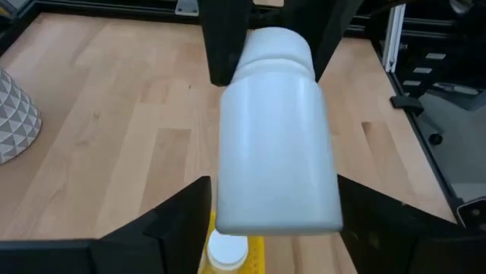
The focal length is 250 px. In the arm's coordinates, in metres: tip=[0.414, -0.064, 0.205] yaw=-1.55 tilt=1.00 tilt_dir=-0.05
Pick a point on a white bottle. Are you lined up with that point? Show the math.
White bottle: at (279, 192)
Where the gripper would land, going straight down: (267, 182)
Offset right in the picture ≈ -0.005 m (as if seen from straight overhead; perspective puts the point's pixel right of the landing spot)
Offset up in the picture ≈ -0.023 m
Picture right, in the arm's axes = (cos(yaw), sin(yaw)) = (cos(-1.55), sin(-1.55)) = (0.021, -1.000)
Picture up, in the arm's axes = (-sin(yaw), cos(yaw)) = (1.000, 0.021)
Move = offset right * picture right + offset up * picture up = -0.005 * (0.021, -1.000) + (-0.023) * (1.000, 0.021) = (-0.023, 0.005) m
Goal = tip + move = (0.414, -0.064) + (-0.023, 0.005) = (0.391, -0.059) m
Length of the move = sqrt((-0.023)^2 + 0.005^2) = 0.024 m
Lined up (within 0.02 m)? 0.024 >= 0.02, so no
